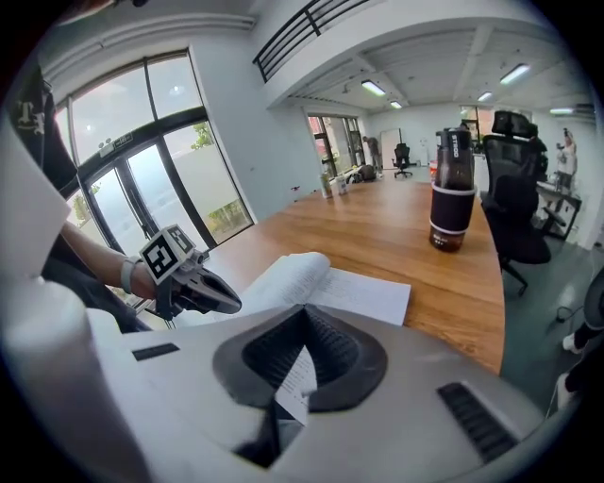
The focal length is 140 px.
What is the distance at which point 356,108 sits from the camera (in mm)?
4389

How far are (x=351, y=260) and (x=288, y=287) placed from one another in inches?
6.52

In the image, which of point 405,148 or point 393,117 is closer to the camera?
point 405,148

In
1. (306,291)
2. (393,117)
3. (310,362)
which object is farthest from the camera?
(393,117)

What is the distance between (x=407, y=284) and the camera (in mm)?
233

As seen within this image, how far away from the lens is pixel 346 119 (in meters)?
4.632

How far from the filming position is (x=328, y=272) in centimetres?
32.0

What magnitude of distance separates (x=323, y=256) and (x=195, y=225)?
9.444ft

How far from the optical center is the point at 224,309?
213mm

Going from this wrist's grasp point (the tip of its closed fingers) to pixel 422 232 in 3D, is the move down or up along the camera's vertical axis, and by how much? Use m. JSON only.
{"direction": "up", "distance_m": 0.065}

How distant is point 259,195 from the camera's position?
280.4 cm

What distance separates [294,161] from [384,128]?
5.111m

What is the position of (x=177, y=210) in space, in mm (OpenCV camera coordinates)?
(-2293, -472, 2068)

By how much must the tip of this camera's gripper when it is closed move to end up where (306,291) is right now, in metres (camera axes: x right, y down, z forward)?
(0.011, 0.060, 0.180)

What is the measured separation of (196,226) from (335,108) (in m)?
5.439

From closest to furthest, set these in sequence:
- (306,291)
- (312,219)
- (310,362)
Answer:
(310,362), (306,291), (312,219)

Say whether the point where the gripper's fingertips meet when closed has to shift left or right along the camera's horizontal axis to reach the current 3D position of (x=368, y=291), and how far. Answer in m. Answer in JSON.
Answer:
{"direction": "right", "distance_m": 0.126}

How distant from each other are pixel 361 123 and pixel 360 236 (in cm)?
698.6

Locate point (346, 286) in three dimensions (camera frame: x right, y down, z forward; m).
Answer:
(0.085, 0.099, 0.271)

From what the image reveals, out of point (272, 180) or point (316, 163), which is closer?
point (272, 180)

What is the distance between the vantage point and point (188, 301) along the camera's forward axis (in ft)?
0.689

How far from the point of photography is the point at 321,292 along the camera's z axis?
277 millimetres

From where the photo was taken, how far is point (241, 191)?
2.649m

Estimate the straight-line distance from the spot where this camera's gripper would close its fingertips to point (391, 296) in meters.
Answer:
0.201

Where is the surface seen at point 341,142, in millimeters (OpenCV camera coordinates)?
(1367, -3503, 4673)

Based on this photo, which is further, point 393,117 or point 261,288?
point 393,117

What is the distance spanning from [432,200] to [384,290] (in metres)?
0.224
